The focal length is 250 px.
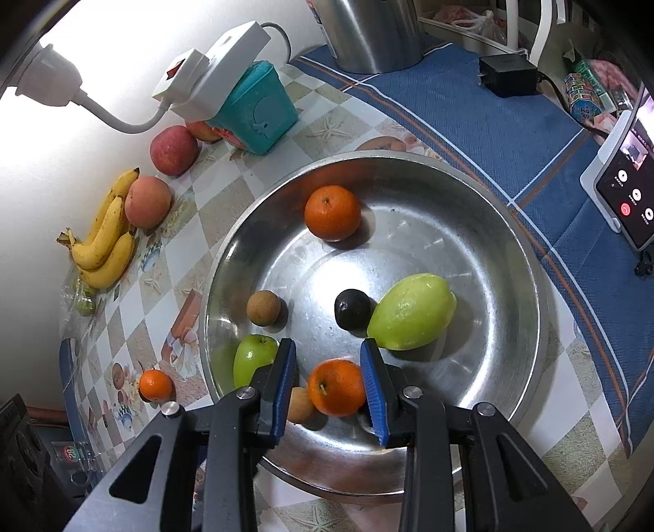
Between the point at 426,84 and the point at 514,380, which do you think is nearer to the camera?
the point at 514,380

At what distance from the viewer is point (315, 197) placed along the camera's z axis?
0.167 m

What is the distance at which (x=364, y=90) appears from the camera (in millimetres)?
222

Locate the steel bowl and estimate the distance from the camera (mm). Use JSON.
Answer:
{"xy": [527, 262], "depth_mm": 109}

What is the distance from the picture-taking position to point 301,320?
18.4 centimetres

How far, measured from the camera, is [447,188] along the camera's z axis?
0.471 feet

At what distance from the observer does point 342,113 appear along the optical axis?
0.222 metres

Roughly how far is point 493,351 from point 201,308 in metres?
0.211

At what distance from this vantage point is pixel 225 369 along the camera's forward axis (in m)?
0.172

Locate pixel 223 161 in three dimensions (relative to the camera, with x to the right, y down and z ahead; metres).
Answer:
(-0.127, -0.149, 0.268)

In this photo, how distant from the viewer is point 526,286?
0.363 feet

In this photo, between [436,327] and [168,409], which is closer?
[168,409]

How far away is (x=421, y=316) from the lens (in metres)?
0.124

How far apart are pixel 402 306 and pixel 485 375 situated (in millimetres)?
76

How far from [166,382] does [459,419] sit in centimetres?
25.7

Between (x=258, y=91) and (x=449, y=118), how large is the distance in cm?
18.2

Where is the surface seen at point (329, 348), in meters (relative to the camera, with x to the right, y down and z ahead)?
(0.003, 0.047, 0.172)

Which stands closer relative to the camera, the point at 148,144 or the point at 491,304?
the point at 491,304
